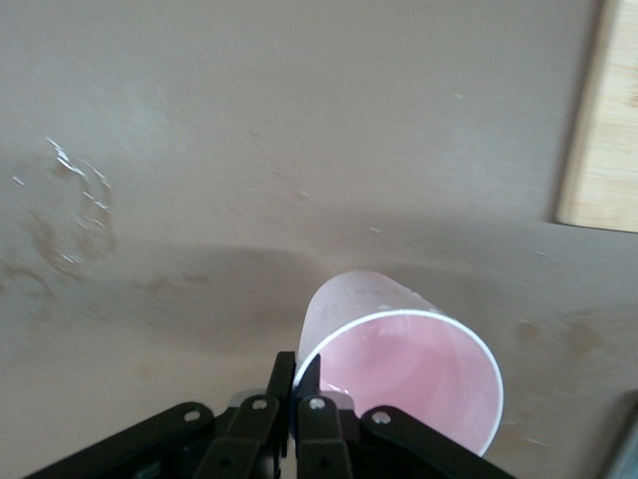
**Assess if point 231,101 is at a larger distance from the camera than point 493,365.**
yes

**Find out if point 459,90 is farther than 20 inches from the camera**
no

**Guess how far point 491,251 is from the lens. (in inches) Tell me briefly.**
Estimated at 11.4 inches.

